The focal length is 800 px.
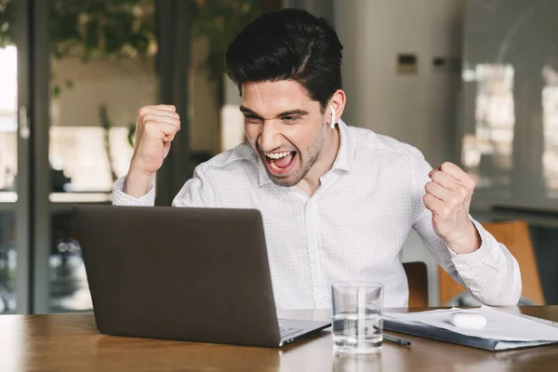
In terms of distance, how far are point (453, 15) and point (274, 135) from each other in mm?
2654

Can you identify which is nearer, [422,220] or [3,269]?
[422,220]

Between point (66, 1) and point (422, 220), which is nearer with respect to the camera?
point (422, 220)

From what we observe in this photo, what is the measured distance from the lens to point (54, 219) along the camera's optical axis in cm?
442

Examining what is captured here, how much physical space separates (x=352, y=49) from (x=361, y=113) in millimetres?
342

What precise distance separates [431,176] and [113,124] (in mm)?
3215

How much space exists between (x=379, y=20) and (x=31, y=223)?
7.04 feet

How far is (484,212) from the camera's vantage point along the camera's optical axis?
3.72 metres

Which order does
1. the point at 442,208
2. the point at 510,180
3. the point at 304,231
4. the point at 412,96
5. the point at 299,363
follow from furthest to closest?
the point at 412,96, the point at 510,180, the point at 304,231, the point at 442,208, the point at 299,363

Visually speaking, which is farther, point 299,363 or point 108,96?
point 108,96

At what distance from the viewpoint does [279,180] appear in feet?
5.92

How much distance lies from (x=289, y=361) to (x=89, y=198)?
3551 mm

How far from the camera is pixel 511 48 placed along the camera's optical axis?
3.41 metres

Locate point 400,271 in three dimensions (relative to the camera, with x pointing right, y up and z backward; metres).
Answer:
(0.28, -0.20, -1.88)

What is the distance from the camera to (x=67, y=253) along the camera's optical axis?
447 centimetres

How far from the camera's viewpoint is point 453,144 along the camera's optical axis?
13.4ft

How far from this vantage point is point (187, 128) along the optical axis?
4.55 meters

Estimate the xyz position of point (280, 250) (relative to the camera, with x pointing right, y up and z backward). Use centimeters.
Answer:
(0, -15, -187)

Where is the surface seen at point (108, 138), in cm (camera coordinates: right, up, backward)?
(-96, 27, -452)

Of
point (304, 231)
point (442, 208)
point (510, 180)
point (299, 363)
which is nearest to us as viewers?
point (299, 363)

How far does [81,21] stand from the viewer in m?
4.45

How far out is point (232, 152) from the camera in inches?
77.9

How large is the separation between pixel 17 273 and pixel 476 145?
249 cm
